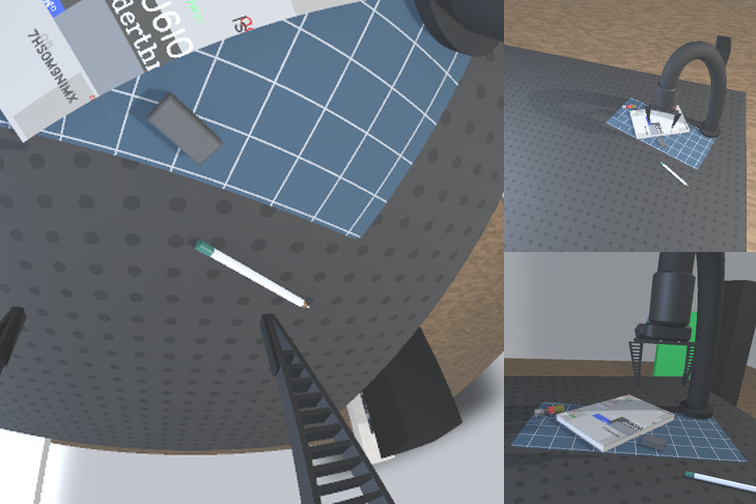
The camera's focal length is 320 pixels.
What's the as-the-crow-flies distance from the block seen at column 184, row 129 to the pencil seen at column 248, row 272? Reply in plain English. Approximately 13.8 cm.
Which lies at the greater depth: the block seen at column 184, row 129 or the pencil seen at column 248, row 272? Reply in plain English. The pencil, it's more distant.
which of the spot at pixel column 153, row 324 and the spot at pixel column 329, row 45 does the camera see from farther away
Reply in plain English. The spot at pixel column 153, row 324 is farther.
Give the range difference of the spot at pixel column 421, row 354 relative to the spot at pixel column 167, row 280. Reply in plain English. Around 158.9 cm deeper.
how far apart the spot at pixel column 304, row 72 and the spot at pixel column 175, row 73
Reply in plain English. ~8.1 cm
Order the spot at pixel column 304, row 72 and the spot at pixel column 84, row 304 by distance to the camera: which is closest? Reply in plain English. The spot at pixel column 304, row 72 is nearer the lens.
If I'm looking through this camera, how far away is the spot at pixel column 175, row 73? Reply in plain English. Looks like 17.0 cm.
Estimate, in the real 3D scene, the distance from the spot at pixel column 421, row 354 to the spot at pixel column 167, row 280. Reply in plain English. Close to 209.9 cm.
